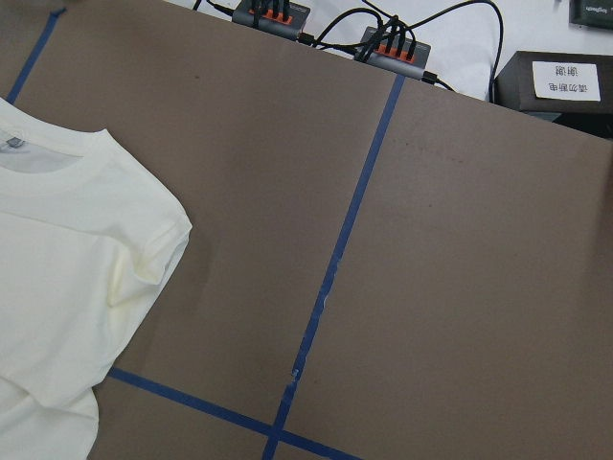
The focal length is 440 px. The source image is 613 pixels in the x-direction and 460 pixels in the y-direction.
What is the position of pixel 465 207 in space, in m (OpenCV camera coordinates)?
(0.168, -0.022, 0.469)

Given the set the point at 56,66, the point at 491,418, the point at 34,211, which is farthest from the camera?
the point at 56,66

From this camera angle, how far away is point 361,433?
1.386ft

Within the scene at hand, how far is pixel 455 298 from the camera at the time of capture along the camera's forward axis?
45.0 cm

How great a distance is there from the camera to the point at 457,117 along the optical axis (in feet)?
1.606

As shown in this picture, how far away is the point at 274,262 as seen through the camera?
45.7cm

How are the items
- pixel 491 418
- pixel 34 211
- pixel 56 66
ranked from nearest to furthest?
1. pixel 491 418
2. pixel 34 211
3. pixel 56 66

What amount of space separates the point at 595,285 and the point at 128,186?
496 mm

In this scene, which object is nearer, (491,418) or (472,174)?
(491,418)

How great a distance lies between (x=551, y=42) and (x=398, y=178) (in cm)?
35.8

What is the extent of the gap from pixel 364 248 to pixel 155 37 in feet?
1.111

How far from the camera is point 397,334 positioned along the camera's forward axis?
1.450 feet

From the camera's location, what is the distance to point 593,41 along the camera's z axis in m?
0.628

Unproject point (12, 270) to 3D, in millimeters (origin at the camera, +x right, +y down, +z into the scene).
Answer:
(-301, 43, 451)

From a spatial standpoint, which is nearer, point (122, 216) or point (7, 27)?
point (122, 216)

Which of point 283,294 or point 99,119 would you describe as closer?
point 283,294

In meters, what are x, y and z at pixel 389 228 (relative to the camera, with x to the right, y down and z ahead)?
(0.086, 0.000, 0.465)

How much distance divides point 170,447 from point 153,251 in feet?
0.620

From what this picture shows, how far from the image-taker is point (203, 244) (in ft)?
1.514

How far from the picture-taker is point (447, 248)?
0.460 meters

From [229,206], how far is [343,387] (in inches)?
8.54

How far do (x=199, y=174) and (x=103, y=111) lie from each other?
13.2cm

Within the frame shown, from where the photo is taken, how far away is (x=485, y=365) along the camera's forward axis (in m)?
0.436
